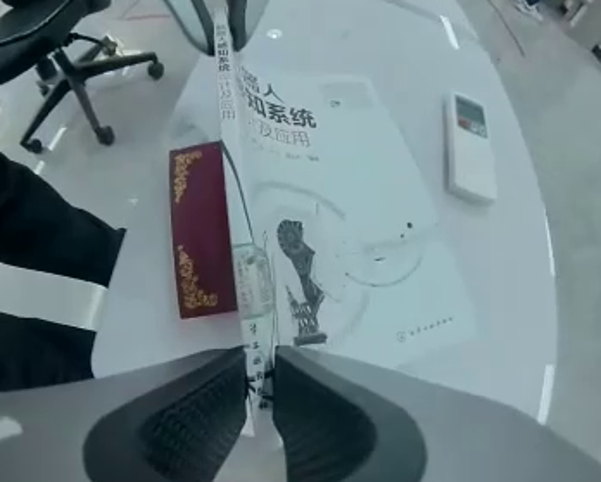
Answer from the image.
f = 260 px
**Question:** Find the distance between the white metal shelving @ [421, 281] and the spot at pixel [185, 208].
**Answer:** I'd need a view that shows the white metal shelving, and this one doesn't.

